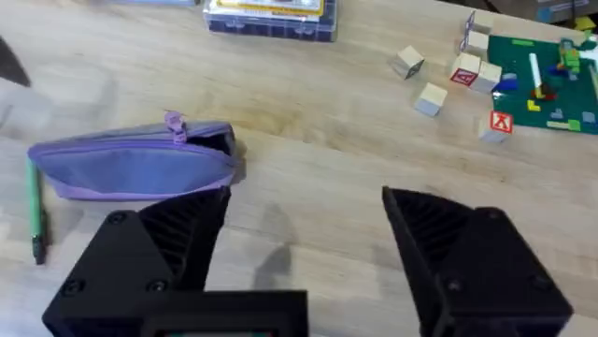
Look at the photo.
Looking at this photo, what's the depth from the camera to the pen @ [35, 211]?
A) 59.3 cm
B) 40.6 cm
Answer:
B)
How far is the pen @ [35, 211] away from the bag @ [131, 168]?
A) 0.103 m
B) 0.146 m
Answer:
B)
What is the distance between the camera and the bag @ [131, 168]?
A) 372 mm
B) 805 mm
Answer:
A)
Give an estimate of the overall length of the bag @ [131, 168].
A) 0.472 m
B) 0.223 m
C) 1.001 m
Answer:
B)
